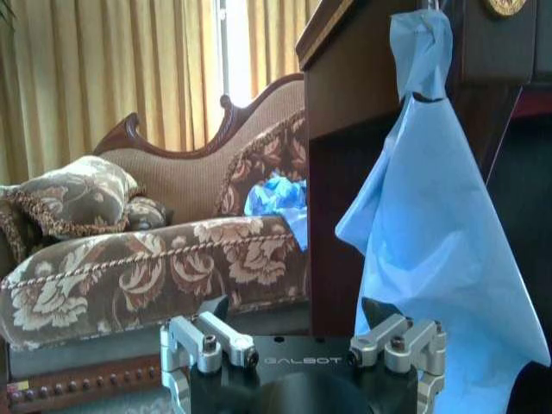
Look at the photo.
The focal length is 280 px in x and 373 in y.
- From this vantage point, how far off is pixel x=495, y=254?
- About 9.6 inches.
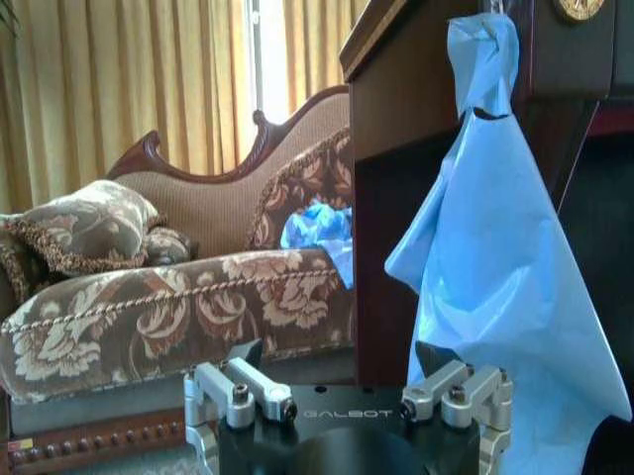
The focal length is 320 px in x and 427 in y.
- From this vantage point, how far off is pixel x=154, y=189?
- About 65.8 inches.
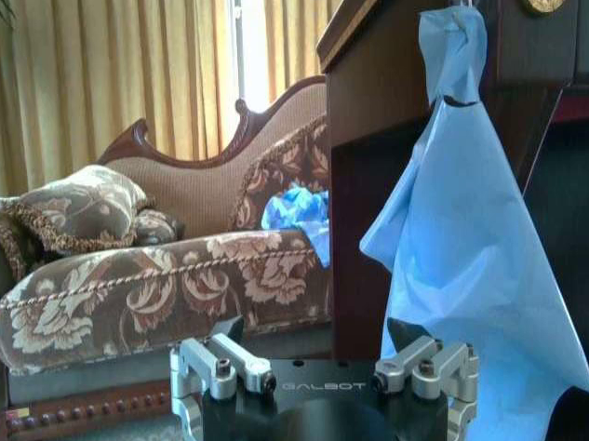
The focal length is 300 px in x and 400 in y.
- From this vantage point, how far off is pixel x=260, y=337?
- About 38.9 inches.
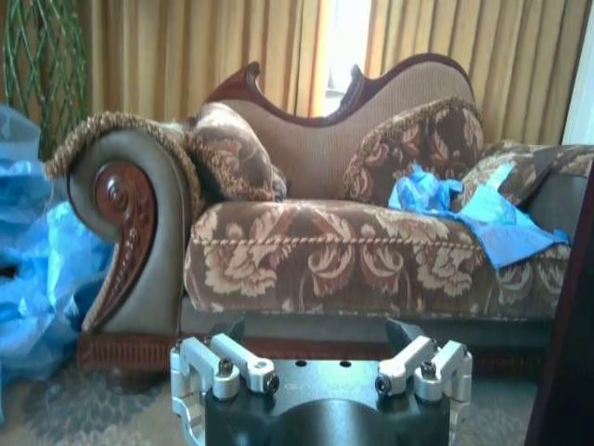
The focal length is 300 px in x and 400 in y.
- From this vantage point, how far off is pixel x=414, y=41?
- About 93.8 inches.
